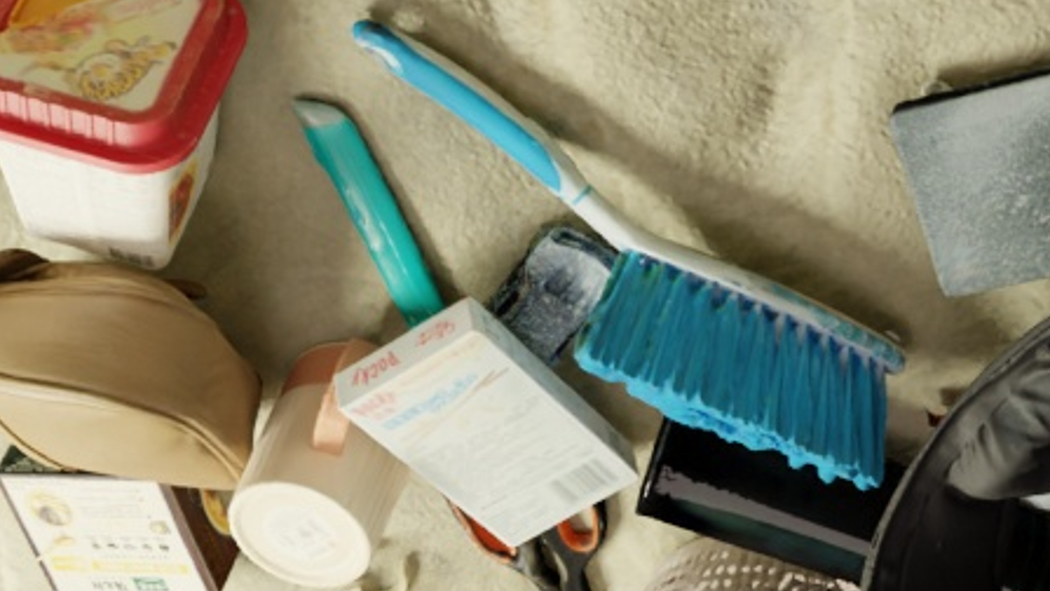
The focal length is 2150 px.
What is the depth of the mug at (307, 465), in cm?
112.4
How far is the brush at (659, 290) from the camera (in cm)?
101.0
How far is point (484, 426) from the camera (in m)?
1.078
